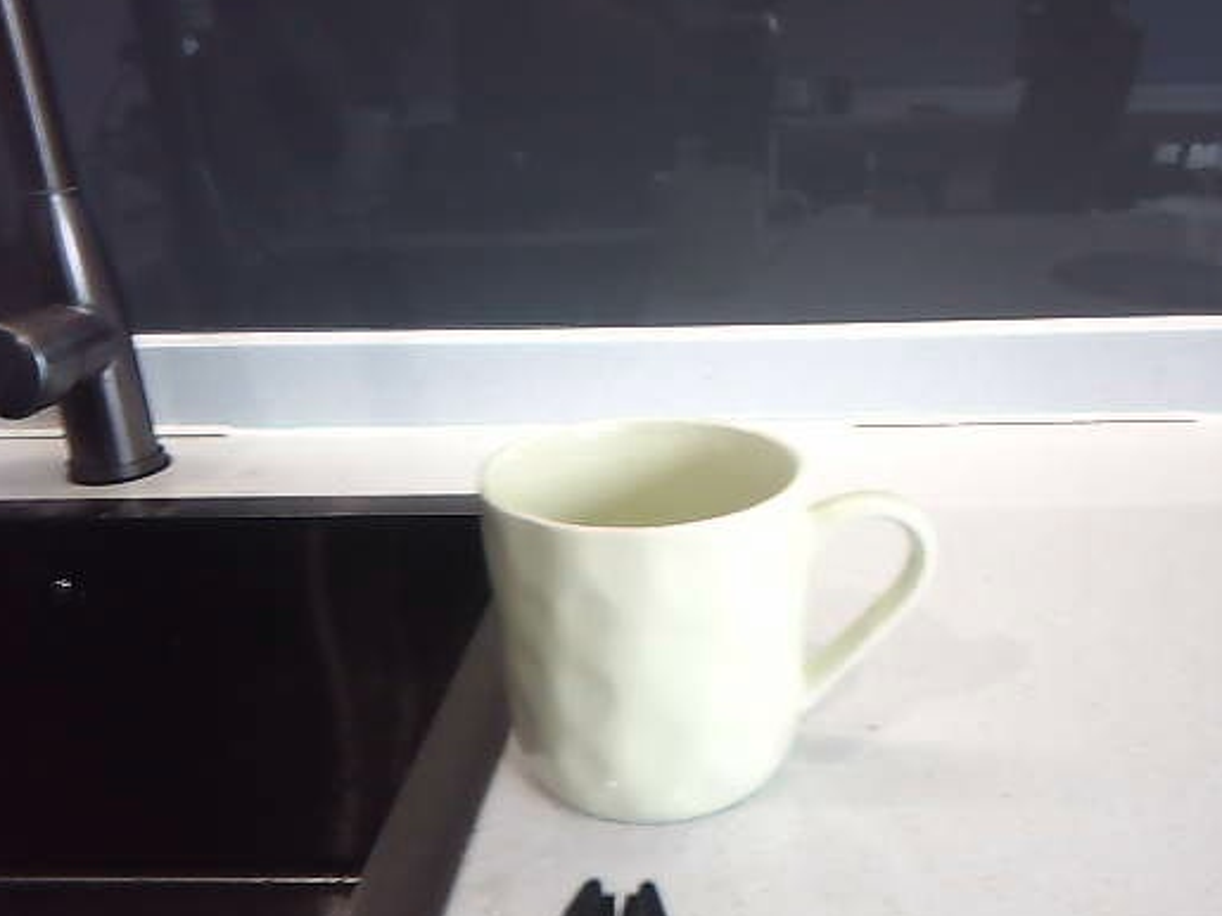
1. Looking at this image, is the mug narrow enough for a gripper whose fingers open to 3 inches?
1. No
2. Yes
1. No
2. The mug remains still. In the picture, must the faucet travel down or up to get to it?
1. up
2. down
2. down
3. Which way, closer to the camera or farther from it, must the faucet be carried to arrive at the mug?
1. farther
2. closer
2. closer
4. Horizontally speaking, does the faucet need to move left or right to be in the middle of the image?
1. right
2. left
1. right
